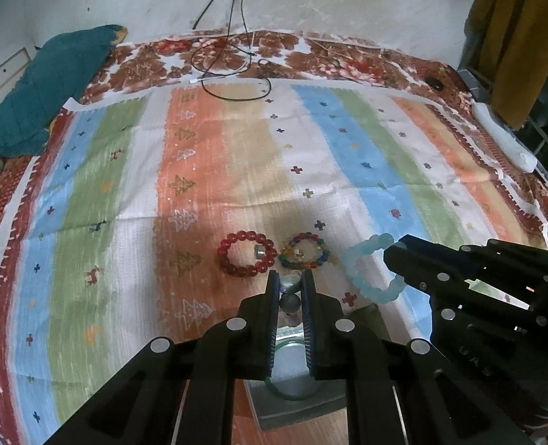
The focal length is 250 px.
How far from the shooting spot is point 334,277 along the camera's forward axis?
30.4cm

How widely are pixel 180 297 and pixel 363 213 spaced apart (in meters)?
0.284

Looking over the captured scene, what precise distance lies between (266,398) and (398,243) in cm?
20.1

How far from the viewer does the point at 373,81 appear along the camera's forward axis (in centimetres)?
70.9

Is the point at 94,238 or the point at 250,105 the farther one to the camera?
the point at 250,105

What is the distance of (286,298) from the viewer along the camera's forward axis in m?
0.111

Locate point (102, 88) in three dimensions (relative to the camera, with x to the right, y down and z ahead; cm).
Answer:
(-51.8, -39.1, 51.5)

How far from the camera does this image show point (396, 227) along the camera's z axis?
1.169 ft

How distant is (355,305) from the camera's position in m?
0.282

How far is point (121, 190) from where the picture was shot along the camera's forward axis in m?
0.338

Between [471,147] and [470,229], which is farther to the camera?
[471,147]

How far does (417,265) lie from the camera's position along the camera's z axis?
0.398ft

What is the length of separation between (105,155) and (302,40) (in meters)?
0.765

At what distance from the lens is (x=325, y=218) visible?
0.353 metres

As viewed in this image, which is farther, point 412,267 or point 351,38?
point 351,38

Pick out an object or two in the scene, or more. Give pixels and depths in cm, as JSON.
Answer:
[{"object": "tray", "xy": [296, 402], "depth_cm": 20.8}]

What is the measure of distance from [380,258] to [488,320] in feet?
0.839

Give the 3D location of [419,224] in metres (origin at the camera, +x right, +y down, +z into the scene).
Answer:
(0.246, 0.005, 0.367)
